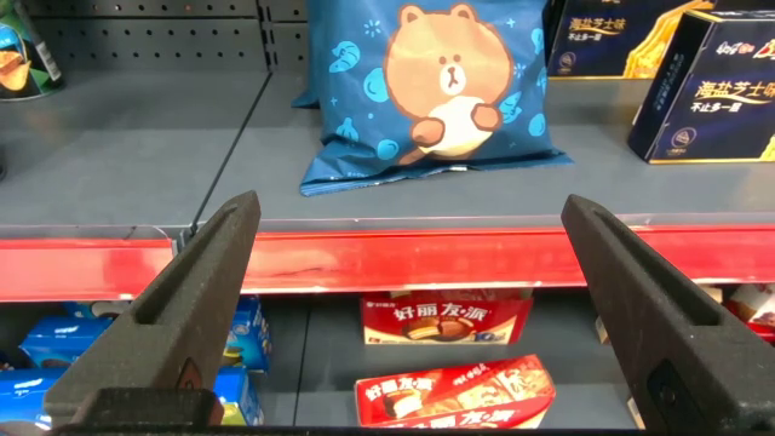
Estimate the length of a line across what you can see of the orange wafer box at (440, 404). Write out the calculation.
Real span: about 24.1 cm
Edge pixels: (358, 417), (553, 388)
Span in pixels = sqrt((553 - 358)^2 + (417 - 388)^2) = 197 px
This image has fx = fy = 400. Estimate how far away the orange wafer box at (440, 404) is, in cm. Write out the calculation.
Depth = focal length * real span / span in pixels = 400 * 24.1 / 197 = 48.9 cm
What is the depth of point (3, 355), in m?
0.536
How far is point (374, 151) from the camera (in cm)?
25.6
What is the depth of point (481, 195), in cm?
27.4
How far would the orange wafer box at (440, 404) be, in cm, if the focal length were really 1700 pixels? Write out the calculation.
Depth = focal length * real span / span in pixels = 1700 * 24.1 / 197 = 208.0 cm
